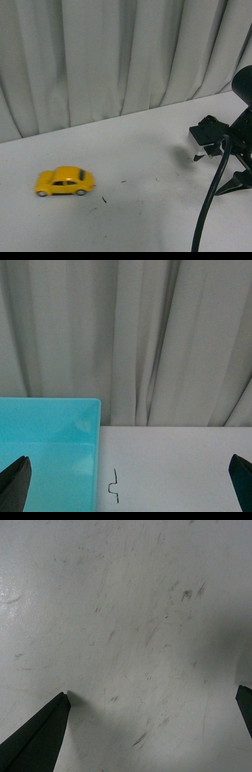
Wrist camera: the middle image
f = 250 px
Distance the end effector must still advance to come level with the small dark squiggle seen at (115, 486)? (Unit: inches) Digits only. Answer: 8.5
